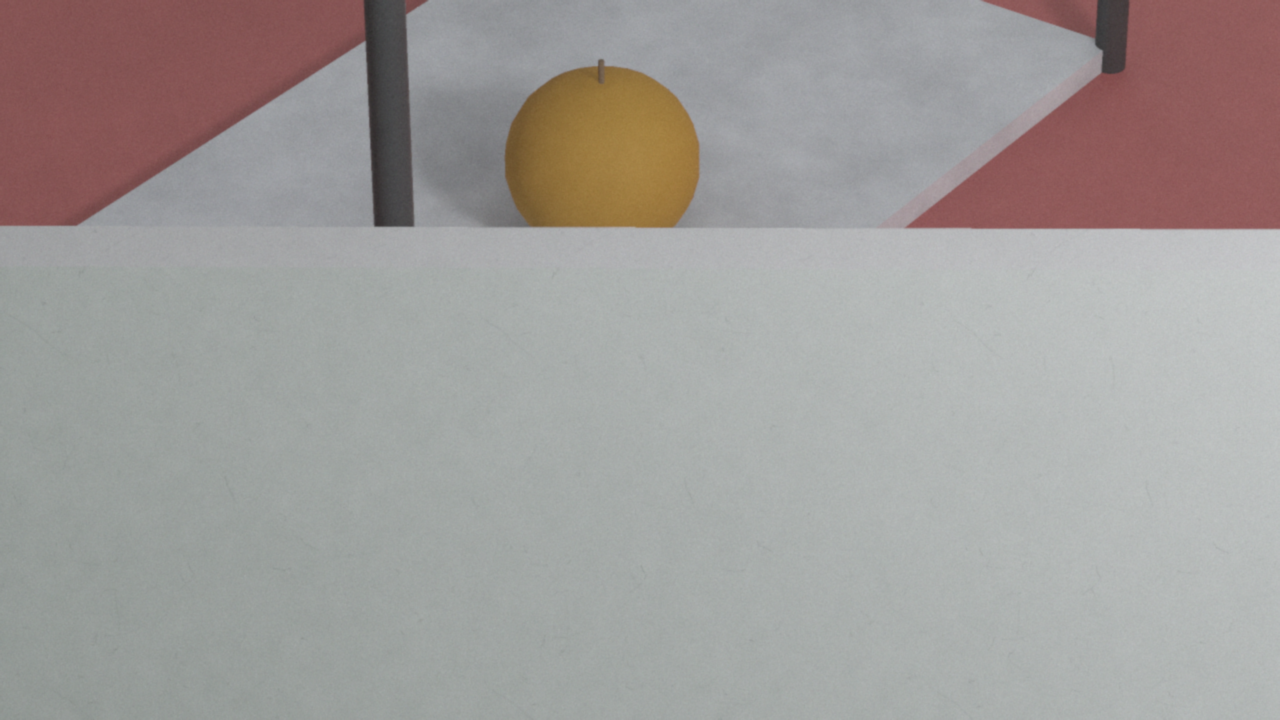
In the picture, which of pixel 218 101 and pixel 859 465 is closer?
pixel 859 465

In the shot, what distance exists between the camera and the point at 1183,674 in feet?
4.02

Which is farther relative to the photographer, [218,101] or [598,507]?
[218,101]

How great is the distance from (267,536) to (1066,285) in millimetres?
229

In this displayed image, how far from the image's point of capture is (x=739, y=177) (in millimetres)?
1871

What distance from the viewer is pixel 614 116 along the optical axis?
177.7 cm

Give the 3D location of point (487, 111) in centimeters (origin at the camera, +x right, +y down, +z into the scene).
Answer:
(-6.6, -10.8, 191.8)

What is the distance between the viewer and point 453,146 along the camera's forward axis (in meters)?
1.89

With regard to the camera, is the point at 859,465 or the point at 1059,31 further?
the point at 1059,31

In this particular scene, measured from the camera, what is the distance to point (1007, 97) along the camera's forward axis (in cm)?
192.5

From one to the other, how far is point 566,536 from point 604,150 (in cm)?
58.4

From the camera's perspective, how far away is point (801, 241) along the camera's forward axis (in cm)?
116.5

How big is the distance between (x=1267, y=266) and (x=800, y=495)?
14.1cm

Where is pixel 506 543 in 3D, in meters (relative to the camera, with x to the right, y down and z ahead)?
(-0.036, 0.050, 1.205)

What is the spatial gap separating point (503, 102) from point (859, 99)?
15.5cm

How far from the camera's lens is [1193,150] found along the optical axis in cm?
190.9

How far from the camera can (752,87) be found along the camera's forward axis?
193.4 cm

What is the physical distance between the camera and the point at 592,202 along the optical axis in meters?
1.78

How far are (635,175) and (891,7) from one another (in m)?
0.26

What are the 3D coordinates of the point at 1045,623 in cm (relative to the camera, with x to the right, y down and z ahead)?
(11.2, 7.2, 121.7)

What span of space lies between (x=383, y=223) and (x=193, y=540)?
34.2 centimetres
